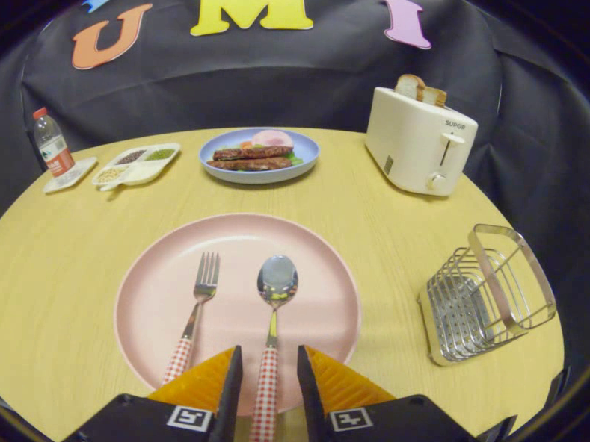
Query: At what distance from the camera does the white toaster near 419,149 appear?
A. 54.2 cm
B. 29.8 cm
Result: B. 29.8 cm
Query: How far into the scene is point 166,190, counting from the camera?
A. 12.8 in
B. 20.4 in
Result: A. 12.8 in
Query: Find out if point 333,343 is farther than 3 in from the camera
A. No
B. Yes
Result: B. Yes
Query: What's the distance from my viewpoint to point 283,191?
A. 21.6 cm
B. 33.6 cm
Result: B. 33.6 cm
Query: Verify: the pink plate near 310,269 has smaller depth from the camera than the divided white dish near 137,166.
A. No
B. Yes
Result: B. Yes
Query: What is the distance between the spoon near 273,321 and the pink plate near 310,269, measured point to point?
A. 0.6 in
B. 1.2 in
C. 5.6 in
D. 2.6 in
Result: D. 2.6 in
